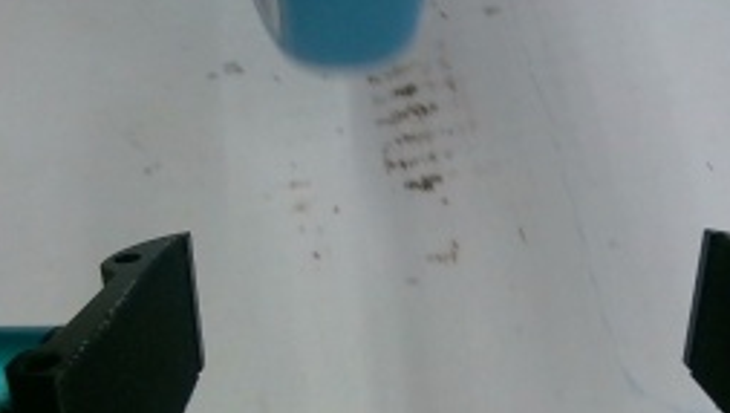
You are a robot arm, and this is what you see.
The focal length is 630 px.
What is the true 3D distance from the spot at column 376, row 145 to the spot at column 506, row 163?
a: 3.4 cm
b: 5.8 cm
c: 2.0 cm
b
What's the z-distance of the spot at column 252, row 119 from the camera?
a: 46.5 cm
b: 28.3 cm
b
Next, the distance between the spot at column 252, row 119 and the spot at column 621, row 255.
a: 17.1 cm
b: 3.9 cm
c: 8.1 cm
a
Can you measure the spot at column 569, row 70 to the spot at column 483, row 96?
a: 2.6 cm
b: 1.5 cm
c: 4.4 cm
c
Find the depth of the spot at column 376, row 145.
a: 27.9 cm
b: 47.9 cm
a
